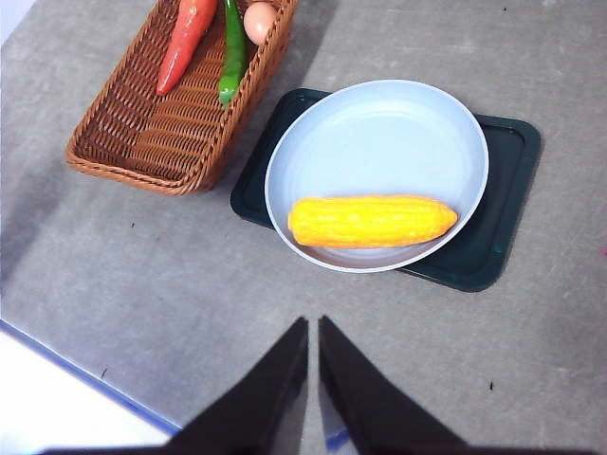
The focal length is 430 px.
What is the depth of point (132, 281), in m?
0.449
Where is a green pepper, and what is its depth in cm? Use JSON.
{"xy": [229, 57], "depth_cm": 48.5}
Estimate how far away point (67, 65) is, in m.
0.652
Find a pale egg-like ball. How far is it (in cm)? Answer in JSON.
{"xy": [261, 19], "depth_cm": 47.5}
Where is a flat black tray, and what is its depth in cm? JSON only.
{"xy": [503, 142], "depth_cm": 38.1}
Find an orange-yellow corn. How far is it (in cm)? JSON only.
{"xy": [372, 221], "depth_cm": 34.1}
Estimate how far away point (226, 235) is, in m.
0.436
